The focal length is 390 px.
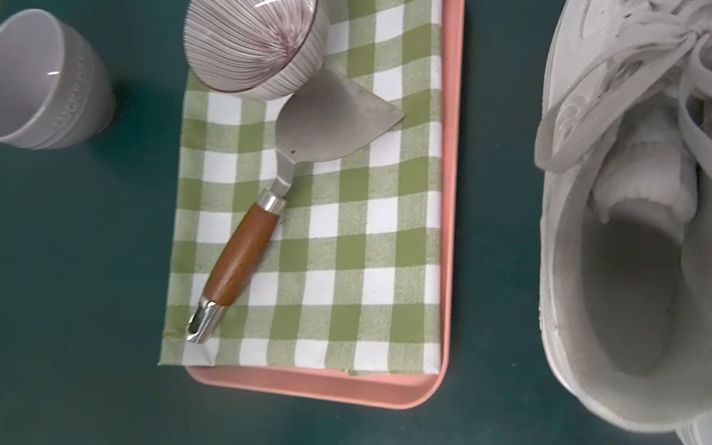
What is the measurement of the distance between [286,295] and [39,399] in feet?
0.932

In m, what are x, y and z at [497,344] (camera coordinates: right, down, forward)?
(0.094, 0.075, 0.242)

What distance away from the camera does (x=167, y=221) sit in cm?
39.7

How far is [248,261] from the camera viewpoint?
312 mm

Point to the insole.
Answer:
(629, 296)

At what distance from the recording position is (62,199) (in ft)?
1.532

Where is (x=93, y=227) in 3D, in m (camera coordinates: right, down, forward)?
(-0.251, 0.007, 0.438)

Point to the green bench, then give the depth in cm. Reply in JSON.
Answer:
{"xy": [44, 333], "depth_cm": 43.3}

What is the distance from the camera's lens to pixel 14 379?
1.429ft

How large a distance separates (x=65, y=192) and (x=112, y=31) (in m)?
0.170

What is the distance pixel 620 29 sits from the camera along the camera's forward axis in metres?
0.189

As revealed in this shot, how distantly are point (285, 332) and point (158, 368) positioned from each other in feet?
0.457

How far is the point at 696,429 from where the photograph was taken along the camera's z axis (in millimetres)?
157

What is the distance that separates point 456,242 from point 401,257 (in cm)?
4.1

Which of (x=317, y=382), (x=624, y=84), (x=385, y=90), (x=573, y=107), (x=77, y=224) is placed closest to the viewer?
(x=624, y=84)

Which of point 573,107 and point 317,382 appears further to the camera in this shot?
point 317,382

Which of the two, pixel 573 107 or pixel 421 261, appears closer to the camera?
pixel 573 107

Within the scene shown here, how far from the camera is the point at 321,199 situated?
31.3 centimetres

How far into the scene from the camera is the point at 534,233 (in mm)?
248
